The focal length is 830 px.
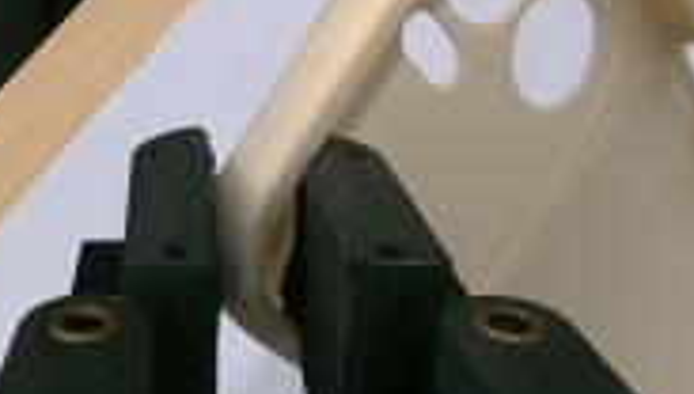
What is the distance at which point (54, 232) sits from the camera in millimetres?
363

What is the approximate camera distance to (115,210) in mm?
362

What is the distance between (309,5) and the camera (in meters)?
0.40

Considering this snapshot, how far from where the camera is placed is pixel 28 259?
1.175 ft

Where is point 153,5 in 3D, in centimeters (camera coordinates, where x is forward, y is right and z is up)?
(46.5, -11.2, 11.1)

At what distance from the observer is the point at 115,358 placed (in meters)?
0.07

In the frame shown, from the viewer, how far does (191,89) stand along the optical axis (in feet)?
1.28

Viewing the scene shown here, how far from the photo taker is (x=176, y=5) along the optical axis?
0.46 meters

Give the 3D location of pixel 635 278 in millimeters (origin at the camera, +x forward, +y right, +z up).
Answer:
(167, 53, -16)

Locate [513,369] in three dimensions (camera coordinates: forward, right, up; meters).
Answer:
(0.070, 0.013, -0.014)

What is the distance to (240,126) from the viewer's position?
37.1 cm

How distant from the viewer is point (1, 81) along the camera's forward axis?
1.42 meters

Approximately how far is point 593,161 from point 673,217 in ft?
0.10

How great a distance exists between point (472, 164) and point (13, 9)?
1603 mm

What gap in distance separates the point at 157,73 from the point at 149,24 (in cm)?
6.6
